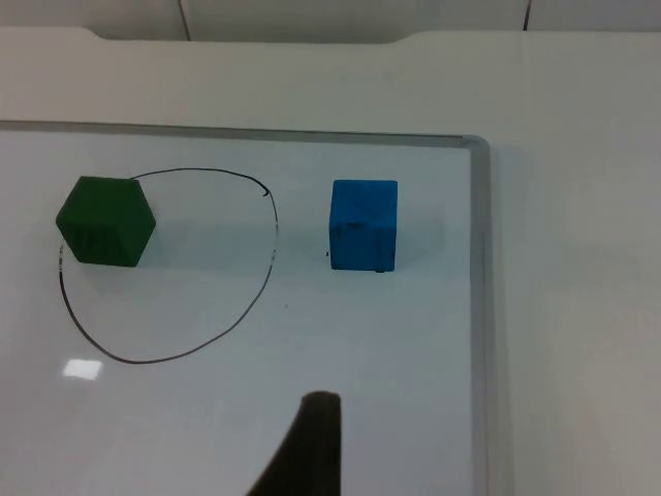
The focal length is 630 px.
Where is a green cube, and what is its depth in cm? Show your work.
Position in the image: (104, 221)
Opposite edges: (57, 218), (154, 224)
Apparent size = √((154 - 57)² + (224 - 218)²) = 97 px
True size ≈ 7.3 cm
Distance = focal length · true size / apparent size = 630 · 7.3 / 97 = 47.4 cm
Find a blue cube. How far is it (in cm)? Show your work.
Position in the image: (364, 206)
Opposite edges: (361, 269), (364, 179)
Apparent size = √((364 - 361)² + (269 - 179)²) = 90 px
True size ≈ 6.7 cm
Distance = focal length · true size / apparent size = 630 · 6.7 / 90 = 46.9 cm
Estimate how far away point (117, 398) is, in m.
0.419
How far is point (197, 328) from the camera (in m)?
0.451
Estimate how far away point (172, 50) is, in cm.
71.0
